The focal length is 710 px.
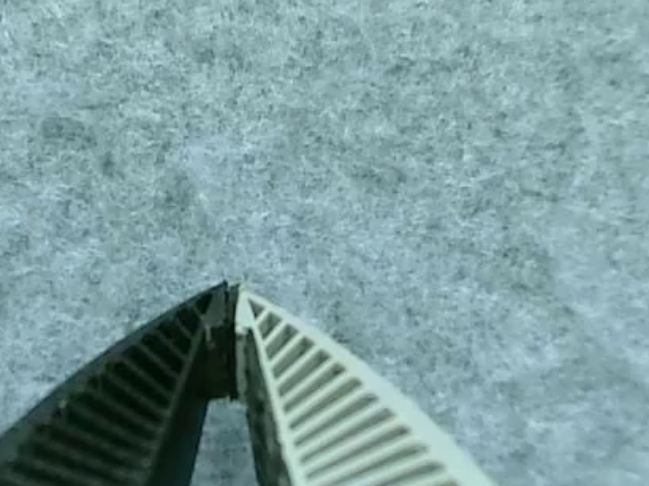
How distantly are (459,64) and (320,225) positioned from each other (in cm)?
4.2

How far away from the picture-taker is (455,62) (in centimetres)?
14.0

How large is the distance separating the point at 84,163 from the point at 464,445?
8.9 cm

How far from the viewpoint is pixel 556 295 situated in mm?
143

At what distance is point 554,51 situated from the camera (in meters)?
0.143

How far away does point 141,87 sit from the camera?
5.20 inches

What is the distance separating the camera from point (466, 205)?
140 millimetres

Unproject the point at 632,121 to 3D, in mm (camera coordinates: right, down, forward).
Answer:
(59, -24, 145)

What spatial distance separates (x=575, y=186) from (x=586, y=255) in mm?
14

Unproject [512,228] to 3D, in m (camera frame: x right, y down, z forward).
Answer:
(0.036, -0.003, 0.142)

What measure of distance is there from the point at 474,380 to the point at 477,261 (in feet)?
0.073

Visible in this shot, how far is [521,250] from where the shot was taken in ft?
0.465

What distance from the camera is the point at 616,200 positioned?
0.144 meters

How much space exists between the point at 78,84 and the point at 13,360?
53 millimetres

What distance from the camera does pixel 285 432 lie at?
0.292 feet

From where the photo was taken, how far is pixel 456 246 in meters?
0.140

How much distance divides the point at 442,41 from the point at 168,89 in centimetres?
5.4

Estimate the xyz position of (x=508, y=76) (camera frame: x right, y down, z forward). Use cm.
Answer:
(3.6, -3.2, 14.2)
